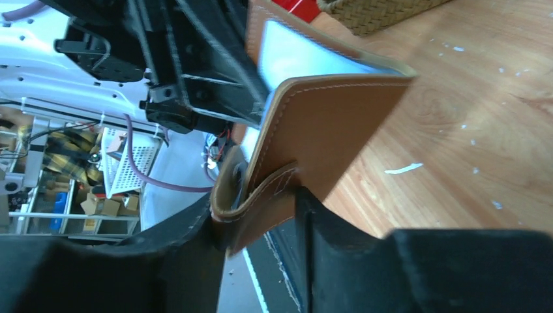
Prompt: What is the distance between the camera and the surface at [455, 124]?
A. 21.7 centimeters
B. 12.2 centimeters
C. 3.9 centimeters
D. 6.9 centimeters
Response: A.

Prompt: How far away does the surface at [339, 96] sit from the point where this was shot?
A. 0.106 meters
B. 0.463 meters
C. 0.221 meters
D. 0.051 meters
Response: A.

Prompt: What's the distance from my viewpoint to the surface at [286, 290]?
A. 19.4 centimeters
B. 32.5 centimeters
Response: B.

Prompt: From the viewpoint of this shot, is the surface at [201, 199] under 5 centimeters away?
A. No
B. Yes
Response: A.

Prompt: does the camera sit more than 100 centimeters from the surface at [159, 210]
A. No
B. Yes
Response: A.

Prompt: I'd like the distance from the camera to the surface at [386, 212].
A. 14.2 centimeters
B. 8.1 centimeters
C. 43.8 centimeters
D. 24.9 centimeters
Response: D.

